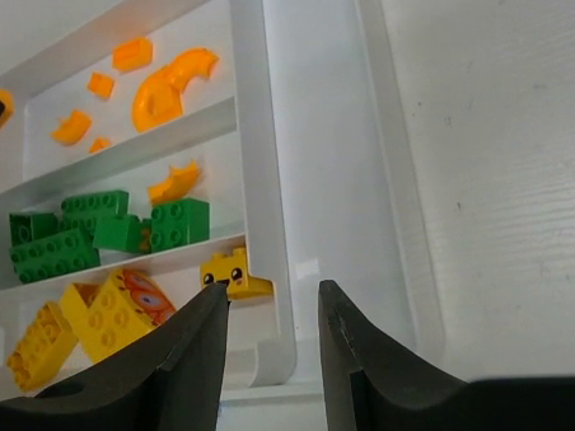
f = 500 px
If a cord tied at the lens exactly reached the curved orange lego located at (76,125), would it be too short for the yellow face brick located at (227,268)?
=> no
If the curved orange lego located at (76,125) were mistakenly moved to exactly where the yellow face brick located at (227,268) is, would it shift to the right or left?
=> right
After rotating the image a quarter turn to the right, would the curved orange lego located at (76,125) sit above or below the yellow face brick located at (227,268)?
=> above
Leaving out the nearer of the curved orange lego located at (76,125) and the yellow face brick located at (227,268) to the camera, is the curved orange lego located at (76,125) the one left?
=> yes
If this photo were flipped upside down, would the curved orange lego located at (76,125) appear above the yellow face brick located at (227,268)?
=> no
